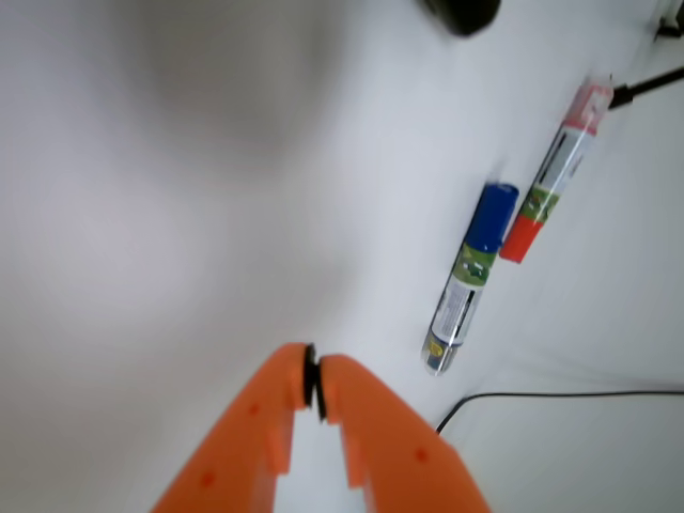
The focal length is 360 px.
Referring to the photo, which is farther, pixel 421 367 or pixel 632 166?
pixel 632 166

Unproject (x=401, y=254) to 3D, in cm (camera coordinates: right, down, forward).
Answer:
(2.1, -0.4, 16.1)

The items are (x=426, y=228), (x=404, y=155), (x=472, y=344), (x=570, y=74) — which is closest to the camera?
(x=404, y=155)

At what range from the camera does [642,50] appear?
0.341m

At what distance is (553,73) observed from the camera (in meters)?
0.194

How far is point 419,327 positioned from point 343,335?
8.6cm

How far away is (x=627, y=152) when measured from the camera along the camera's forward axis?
434 millimetres

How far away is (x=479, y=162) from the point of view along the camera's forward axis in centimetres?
17.6

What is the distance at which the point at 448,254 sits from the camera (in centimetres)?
20.4

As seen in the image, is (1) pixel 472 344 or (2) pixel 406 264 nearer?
(2) pixel 406 264

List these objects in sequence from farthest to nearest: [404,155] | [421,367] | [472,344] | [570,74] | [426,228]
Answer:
[472,344] > [421,367] > [570,74] > [426,228] > [404,155]

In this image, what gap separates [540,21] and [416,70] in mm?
89

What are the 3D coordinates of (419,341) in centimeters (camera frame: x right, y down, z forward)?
(4.3, 5.2, 24.1)

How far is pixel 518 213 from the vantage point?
273mm

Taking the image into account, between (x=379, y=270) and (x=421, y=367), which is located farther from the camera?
(x=421, y=367)

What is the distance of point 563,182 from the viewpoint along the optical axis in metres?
0.254

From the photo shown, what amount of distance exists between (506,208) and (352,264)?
4.10 inches

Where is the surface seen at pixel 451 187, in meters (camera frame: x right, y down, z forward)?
(0.045, -0.035, 0.166)

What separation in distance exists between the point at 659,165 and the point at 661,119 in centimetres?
5.1

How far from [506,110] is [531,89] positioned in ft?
0.084

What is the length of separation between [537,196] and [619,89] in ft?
0.423

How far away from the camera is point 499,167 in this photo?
0.655 feet

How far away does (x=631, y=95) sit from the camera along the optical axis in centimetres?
29.2
